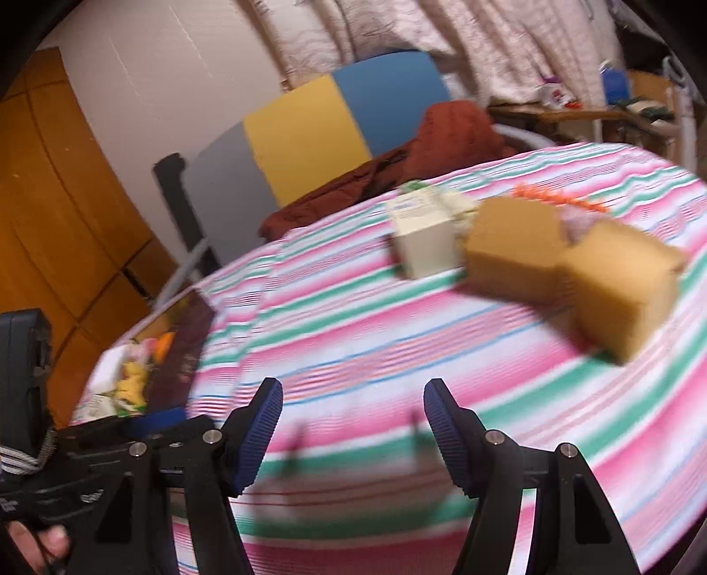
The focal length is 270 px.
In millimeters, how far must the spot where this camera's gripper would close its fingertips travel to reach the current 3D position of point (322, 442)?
65

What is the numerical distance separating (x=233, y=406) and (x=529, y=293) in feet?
0.87

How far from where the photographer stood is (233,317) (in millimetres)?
339

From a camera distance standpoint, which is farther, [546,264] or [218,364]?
[218,364]

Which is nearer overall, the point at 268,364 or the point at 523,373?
the point at 523,373

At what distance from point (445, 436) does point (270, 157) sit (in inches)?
40.46

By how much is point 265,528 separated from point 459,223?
10.87 inches

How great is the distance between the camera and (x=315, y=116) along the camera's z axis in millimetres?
773

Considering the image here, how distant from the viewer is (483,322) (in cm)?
18.4

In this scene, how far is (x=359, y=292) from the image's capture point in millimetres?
269

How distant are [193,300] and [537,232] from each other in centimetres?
38.8

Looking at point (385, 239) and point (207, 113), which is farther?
point (207, 113)

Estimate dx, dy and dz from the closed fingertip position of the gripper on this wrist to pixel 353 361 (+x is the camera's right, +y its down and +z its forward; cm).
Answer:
(0.0, 0.3, 7.7)

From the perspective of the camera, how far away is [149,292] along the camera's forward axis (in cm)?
112.9

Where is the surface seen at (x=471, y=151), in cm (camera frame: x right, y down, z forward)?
(22.5, -30.0, 41.3)

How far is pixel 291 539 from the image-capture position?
11.6 centimetres

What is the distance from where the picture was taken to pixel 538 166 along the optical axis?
0.32 meters

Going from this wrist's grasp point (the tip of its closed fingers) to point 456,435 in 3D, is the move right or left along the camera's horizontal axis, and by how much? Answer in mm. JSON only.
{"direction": "right", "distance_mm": 33}

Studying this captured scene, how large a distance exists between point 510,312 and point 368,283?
14.3 centimetres

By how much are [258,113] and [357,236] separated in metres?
0.85

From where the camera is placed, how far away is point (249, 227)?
0.99m

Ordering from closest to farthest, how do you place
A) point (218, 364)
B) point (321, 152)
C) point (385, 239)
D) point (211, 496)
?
point (211, 496) → point (218, 364) → point (385, 239) → point (321, 152)

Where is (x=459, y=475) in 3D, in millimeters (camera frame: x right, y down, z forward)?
(33, 51, 68)

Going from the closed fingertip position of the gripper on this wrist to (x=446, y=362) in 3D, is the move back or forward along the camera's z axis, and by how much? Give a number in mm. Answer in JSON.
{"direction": "forward", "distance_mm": 44}

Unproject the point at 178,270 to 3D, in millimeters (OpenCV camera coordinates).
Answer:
(-648, -149, 859)

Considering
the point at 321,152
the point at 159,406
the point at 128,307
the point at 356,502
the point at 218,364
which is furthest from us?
the point at 128,307

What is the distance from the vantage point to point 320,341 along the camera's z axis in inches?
9.39
